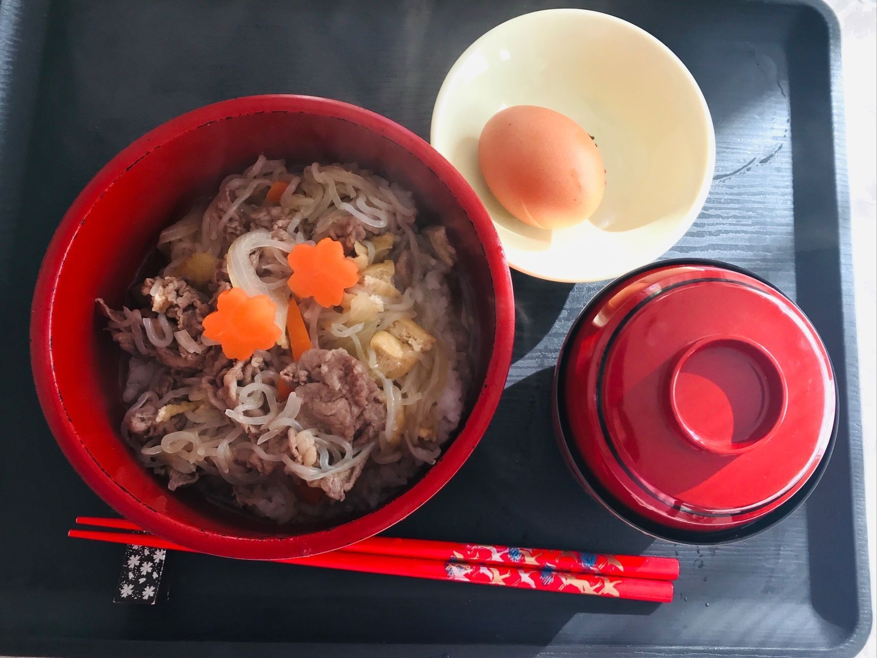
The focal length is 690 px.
> The white ceramic bowl at (604, 106) width? No need to be exact.
10 cm
> How long is the red chopstick at (488, 556) please? No need to be exact.
22 cm
> The red lacquer lidded bowl at (696, 400) or the red chopstick at (488, 556): which one is farther away from the camera?
the red chopstick
> Planning a pinch grasp on the red lacquer lidded bowl at (696, 400): how wide is it? No need to be exact.
9 cm
> Of the white ceramic bowl at (604, 106) and the chopstick pair, which is a longer way from the camera?
the white ceramic bowl
> Quick question, how long is the chopstick pair? No need to be exact.
22 cm
